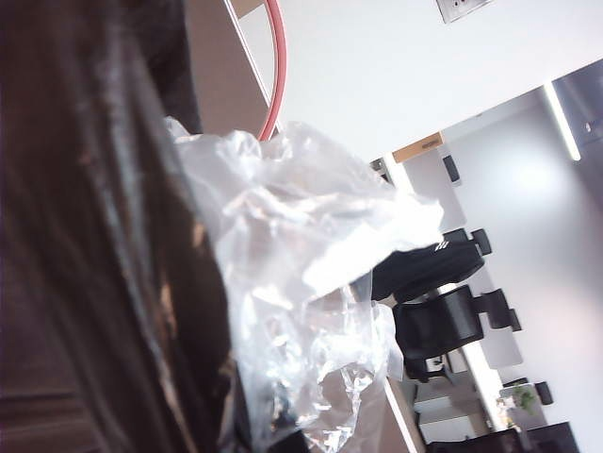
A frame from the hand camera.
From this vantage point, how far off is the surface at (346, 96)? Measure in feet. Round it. about 6 ft
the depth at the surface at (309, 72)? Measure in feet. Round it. about 6 ft
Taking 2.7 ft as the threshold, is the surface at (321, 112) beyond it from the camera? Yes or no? yes
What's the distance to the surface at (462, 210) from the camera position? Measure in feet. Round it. about 13 ft
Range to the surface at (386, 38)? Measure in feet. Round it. about 6 ft
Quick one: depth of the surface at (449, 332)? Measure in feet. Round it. about 10 ft
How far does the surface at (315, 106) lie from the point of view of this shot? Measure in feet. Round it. about 7 ft
